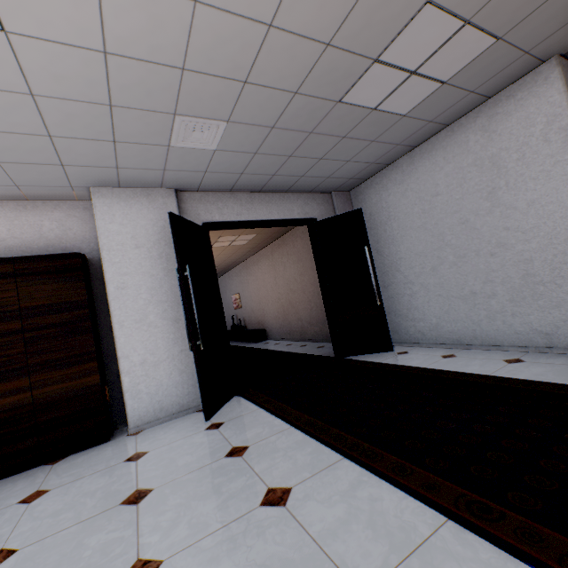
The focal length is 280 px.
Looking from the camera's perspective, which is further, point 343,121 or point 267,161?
point 267,161

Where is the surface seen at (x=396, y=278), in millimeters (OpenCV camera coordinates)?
(1919, -99, 4855)

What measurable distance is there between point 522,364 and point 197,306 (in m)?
3.67

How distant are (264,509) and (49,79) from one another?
124 inches

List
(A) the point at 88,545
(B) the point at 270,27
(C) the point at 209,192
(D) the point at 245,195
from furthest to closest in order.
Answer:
(D) the point at 245,195, (C) the point at 209,192, (B) the point at 270,27, (A) the point at 88,545

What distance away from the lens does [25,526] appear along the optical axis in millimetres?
1928

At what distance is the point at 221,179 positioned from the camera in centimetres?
398

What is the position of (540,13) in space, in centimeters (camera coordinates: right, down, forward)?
(206, -217, 229)

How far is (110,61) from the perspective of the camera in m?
1.96

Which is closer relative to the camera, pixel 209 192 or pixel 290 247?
pixel 209 192

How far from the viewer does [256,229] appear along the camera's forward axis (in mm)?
6824

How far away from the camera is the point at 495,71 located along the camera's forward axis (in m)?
2.88

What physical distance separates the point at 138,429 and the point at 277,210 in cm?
365

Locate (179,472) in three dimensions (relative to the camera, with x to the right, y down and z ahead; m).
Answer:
(-0.82, 1.48, 2.22)

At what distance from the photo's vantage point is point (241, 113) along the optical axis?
2.73 m

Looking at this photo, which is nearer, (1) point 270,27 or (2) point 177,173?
(1) point 270,27

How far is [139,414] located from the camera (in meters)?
3.37

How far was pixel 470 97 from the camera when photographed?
3.23 m

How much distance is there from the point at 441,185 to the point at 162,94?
360cm

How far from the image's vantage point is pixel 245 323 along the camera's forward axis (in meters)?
11.7

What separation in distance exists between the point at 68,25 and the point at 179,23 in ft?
2.09

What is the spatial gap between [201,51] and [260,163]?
5.77 ft

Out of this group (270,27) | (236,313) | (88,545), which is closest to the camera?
(88,545)
